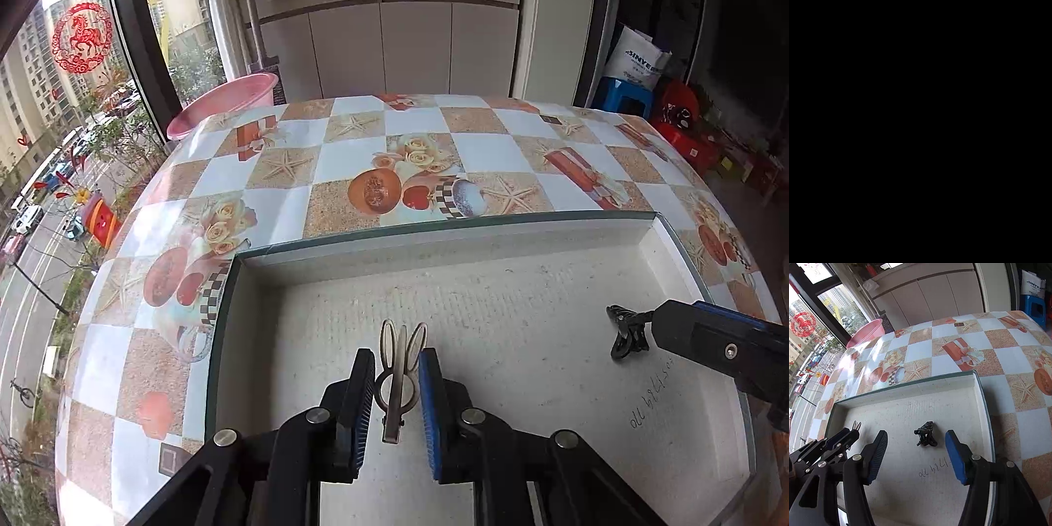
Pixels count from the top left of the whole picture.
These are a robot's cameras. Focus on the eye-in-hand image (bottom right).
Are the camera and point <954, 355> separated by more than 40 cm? nope
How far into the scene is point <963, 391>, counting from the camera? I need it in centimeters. roughly 17.8 cm
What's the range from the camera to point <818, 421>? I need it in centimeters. roughly 27.8 cm
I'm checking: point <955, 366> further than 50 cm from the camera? nope
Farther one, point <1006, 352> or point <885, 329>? point <885, 329>
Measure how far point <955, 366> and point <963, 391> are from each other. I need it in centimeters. roughly 5.7 cm
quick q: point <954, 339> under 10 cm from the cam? nope
